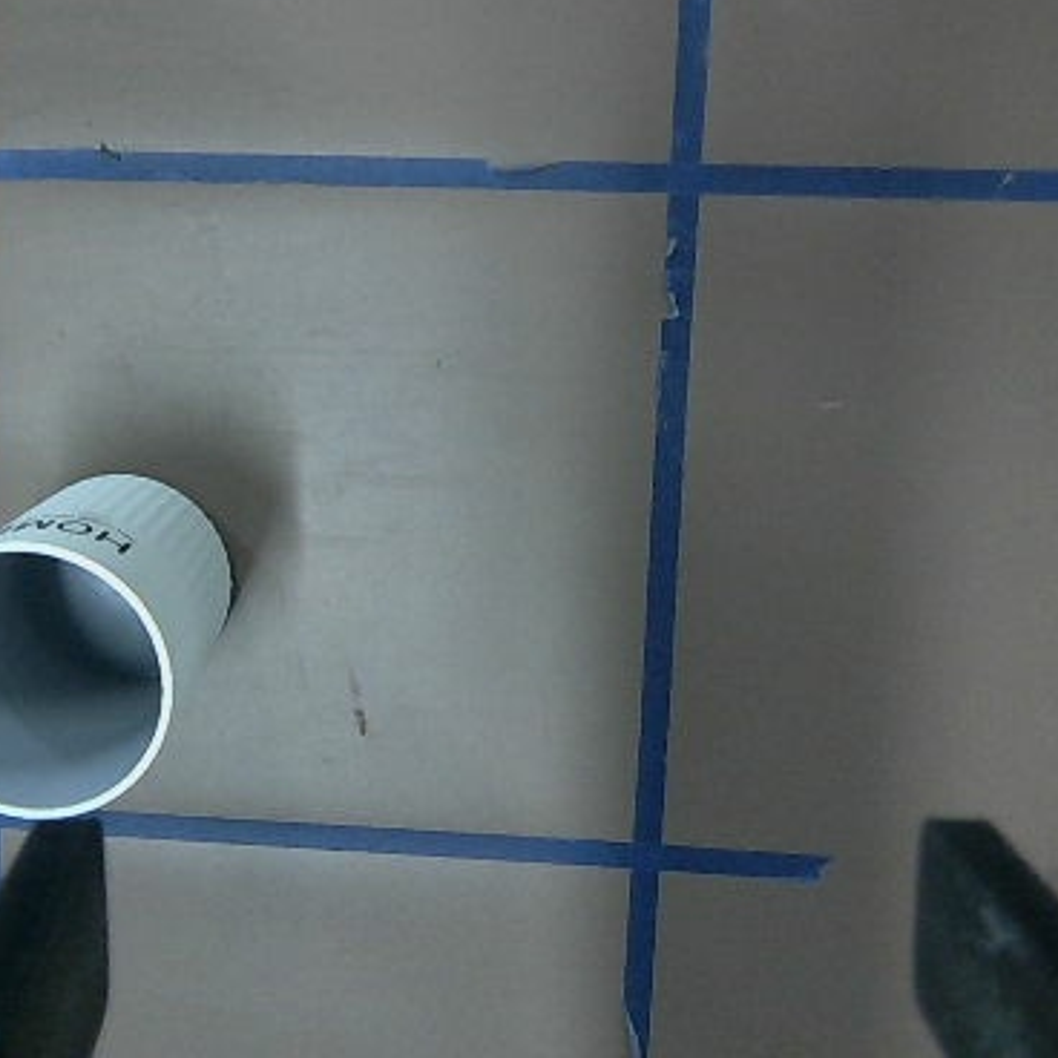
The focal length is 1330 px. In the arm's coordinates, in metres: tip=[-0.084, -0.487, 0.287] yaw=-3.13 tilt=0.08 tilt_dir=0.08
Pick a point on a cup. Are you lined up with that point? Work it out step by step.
Cup: at (35, 654)
Spot straight below the gripper: (509, 437)
Gap right in the picture: about -0.164 m
Gap up in the picture: about -0.071 m
Picture right, in the arm's axes = (cos(yaw), sin(yaw)) = (cos(-3.13), sin(-3.13)) = (-1.000, -0.012)
Picture up, in the arm's axes = (-sin(yaw), cos(yaw)) = (0.012, -1.000)
Move = gap right * picture right + gap up * picture up = -0.164 * (-1.000, -0.012) + (-0.071) * (0.012, -1.000) = (0.163, 0.073) m
Target = tip + move = (-0.084, -0.487) + (0.163, 0.073) = (0.079, -0.414) m
Length of the move = sqrt(0.163^2 + 0.073^2) = 0.179 m
Lined up (within 0.02 m)? 0.179 >= 0.02, so no
